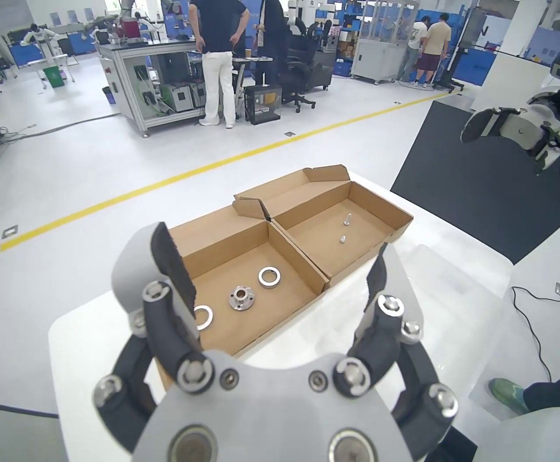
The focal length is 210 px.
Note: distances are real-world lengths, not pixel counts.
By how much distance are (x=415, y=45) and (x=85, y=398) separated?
709.9 centimetres

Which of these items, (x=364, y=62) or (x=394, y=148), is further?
(x=364, y=62)

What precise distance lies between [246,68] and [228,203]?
2.416 meters

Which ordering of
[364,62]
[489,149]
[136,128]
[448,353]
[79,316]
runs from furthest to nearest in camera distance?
[364,62] → [136,128] → [489,149] → [79,316] → [448,353]

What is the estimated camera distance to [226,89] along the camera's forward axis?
2.484 metres

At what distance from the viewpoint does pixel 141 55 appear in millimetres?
2136

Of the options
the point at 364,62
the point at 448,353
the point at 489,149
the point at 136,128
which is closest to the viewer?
the point at 448,353

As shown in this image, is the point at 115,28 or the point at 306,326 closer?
the point at 306,326

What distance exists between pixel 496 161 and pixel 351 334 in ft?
3.614

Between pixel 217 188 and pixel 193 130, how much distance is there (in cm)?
140.6

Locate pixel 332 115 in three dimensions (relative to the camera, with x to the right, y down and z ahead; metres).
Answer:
(0.970, -1.946, 3.375)

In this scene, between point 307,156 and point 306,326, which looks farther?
point 307,156

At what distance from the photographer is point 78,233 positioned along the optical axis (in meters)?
1.510

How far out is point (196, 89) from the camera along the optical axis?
2.686 m

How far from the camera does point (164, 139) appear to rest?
2.560 m

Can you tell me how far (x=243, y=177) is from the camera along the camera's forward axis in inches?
81.42

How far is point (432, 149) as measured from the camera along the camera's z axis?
105.6 centimetres

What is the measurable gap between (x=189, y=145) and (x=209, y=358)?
110.99 inches

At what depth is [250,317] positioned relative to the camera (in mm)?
425

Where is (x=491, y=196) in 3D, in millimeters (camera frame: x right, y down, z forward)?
(1053, -180, 940)

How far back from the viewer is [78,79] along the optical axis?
4262 mm

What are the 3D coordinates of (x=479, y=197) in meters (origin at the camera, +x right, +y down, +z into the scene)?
(1.030, -0.181, 0.981)

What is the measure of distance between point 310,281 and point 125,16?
136.04 inches
